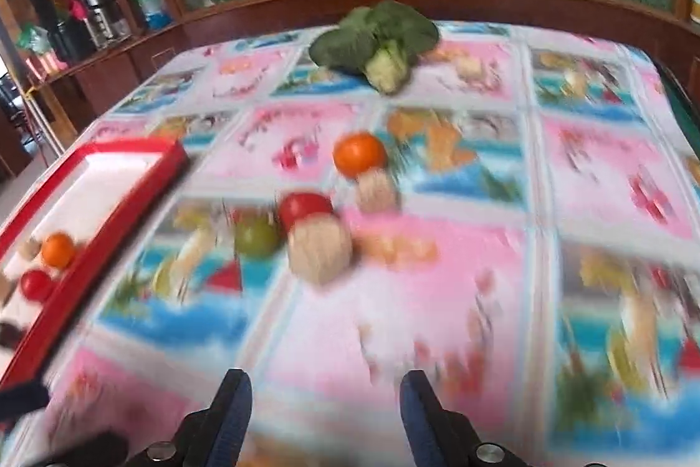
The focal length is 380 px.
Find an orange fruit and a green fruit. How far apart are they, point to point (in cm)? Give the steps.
Orange fruit: at (360, 151), depth ≈ 24.2 cm
Green fruit: at (256, 235), depth ≈ 22.4 cm
Difference across the image ≈ 8.7 cm
Depth difference = 24.2 - 22.4 = 1.8 cm
Distance = √(difference across the image² + depth difference²) = √(8.7² + 1.8²) = 8.9 cm
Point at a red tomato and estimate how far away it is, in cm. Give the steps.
Position in the image: (294, 207)
Edge pixels: (278, 218), (327, 196)
Apparent size = √((327 - 278)² + (218 - 196)²) = 54 px
Real size ≈ 3.2 cm
Depth = focal length × real size / apparent size = 380 × 3.2 / 54 = 22.5 cm
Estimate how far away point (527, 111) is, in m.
0.284
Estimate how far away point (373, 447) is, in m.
0.156
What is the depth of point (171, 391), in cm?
19.4
